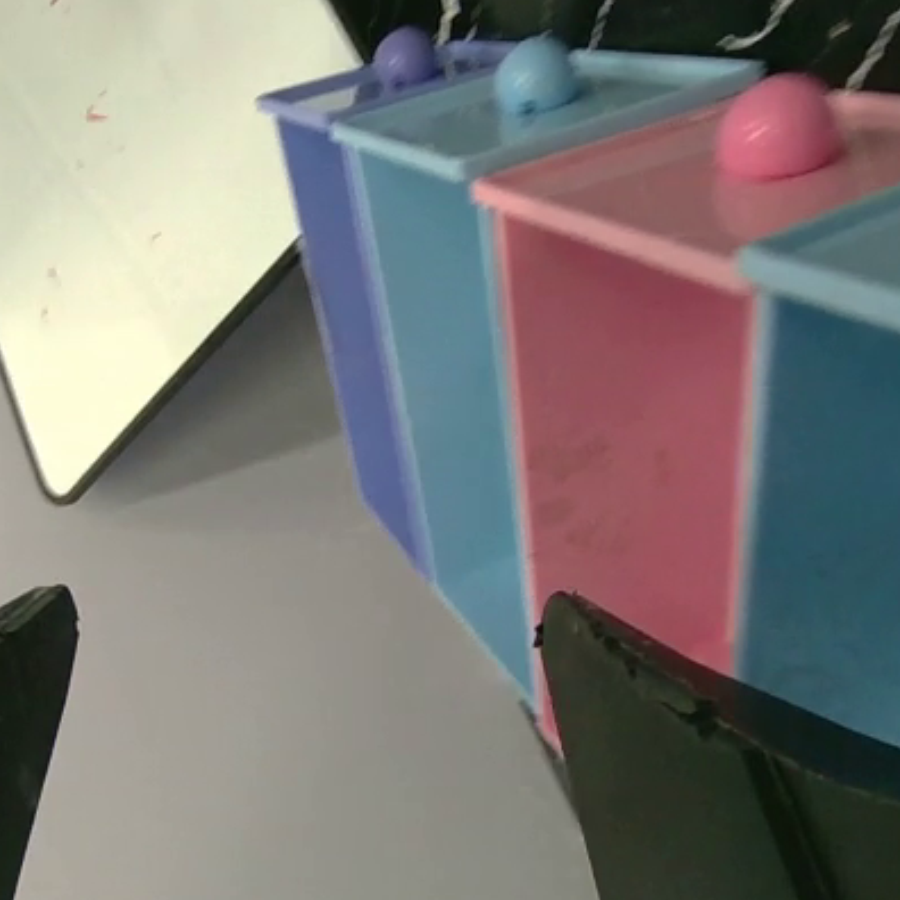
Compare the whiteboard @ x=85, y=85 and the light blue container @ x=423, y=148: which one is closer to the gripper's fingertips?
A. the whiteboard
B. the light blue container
B
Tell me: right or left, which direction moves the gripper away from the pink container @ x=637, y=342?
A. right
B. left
B
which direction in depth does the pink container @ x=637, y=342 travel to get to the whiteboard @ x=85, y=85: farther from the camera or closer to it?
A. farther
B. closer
A
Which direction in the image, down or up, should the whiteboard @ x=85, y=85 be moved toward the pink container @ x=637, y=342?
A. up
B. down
B
